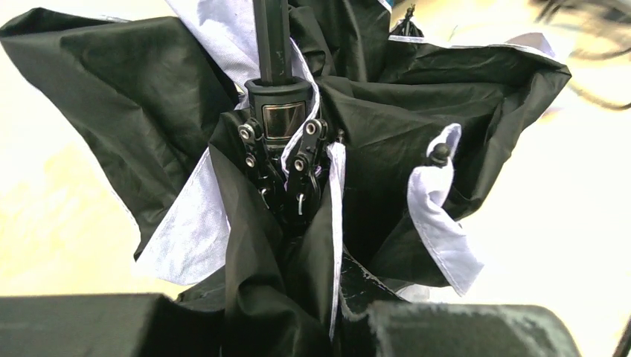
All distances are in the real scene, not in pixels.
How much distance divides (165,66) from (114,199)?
378 millimetres

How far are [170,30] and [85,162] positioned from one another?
42.1cm

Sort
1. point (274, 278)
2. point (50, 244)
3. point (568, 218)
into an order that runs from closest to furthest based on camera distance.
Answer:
point (274, 278) → point (50, 244) → point (568, 218)

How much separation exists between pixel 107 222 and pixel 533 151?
0.586 metres

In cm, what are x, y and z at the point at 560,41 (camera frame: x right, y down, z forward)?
(39.5, -22.7, 52.0)

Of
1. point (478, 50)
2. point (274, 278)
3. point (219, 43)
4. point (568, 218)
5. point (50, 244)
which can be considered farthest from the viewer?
point (568, 218)

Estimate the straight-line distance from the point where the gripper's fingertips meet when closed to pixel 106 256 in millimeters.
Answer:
356

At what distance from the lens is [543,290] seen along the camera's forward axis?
0.397 metres

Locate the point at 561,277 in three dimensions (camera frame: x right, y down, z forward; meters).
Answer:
(0.307, 0.124, 0.403)

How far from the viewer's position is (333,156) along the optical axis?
100 mm

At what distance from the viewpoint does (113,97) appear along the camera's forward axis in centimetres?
10.7

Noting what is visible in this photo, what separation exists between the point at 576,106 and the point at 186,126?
584 mm

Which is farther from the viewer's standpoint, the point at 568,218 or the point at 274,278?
the point at 568,218

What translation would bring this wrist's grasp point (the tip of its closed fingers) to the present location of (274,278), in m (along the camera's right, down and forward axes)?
(-0.004, 0.000, -0.069)

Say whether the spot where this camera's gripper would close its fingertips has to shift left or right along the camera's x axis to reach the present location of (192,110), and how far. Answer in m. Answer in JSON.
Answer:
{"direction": "left", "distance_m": 0.038}

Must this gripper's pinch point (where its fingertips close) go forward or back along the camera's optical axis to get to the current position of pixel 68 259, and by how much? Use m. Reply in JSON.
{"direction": "forward", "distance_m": 0.237}

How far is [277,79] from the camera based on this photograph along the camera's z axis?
0.096 m

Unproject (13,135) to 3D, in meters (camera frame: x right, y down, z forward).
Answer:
(-0.385, -0.055, 0.399)

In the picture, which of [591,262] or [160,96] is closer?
[160,96]

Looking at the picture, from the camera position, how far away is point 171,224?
112mm

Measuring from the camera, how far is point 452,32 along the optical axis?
0.524 metres

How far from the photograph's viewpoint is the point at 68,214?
40.3 cm

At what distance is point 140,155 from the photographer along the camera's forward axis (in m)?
0.119

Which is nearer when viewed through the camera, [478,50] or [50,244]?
[478,50]

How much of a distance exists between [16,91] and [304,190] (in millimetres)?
451

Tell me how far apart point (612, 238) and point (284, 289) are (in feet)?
1.729

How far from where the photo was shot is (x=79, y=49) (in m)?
0.097
